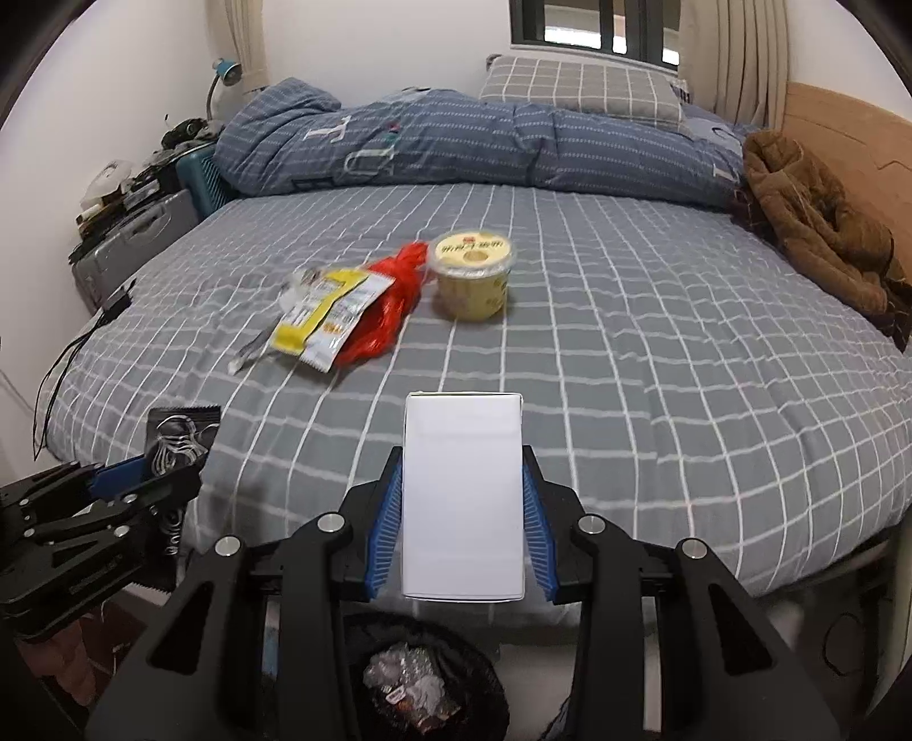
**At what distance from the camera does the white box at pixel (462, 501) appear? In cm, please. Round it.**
Approximately 10 cm.

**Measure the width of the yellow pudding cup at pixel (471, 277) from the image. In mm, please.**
About 75 mm.

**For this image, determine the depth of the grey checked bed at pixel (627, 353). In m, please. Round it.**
It's 0.31 m away.

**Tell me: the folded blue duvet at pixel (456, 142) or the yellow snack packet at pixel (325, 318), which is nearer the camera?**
The yellow snack packet is closer to the camera.

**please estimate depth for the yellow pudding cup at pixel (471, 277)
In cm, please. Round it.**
It's about 30 cm away.

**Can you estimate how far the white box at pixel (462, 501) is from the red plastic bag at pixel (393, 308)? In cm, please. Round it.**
Looks like 25 cm.

